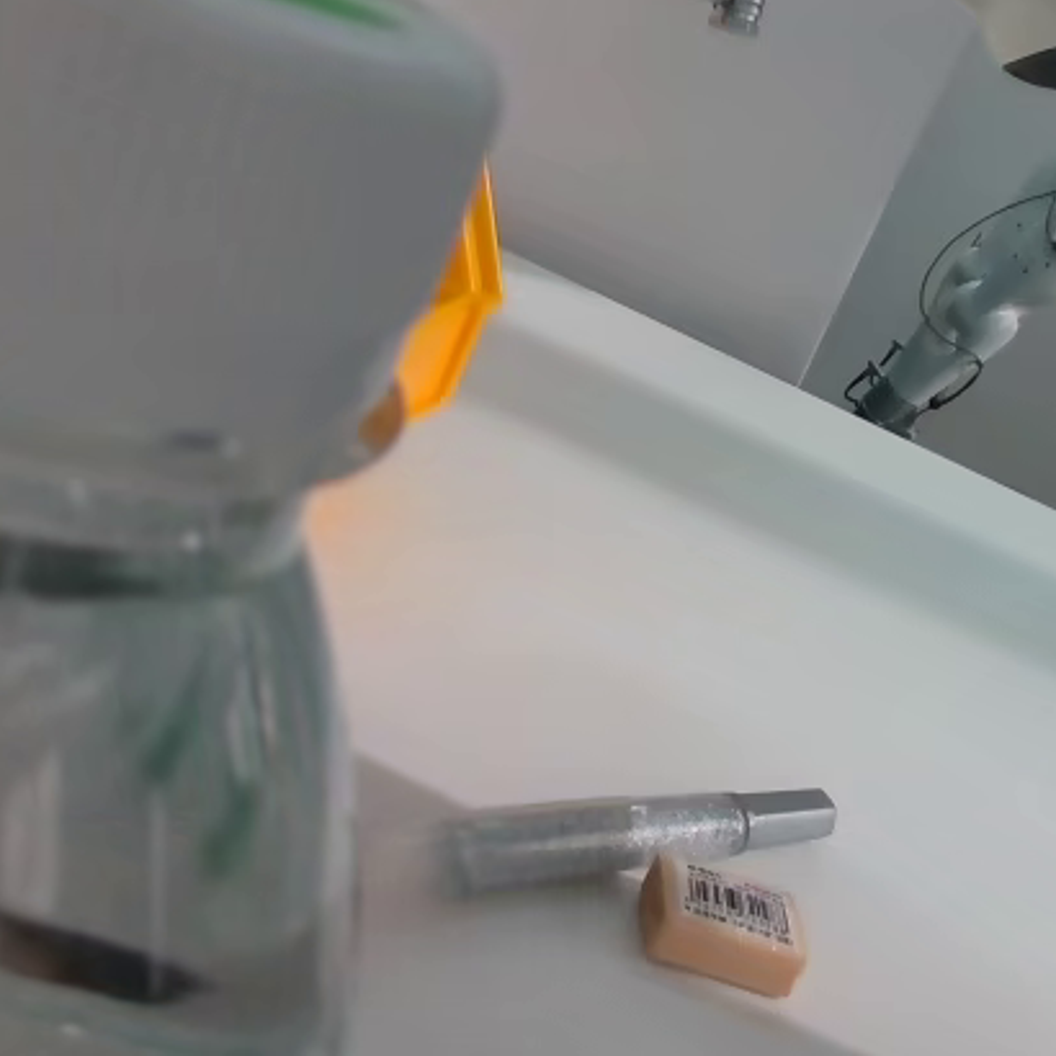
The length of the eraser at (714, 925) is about 35 millimetres.
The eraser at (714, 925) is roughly 21 millimetres across.
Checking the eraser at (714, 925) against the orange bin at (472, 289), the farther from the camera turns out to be the orange bin.
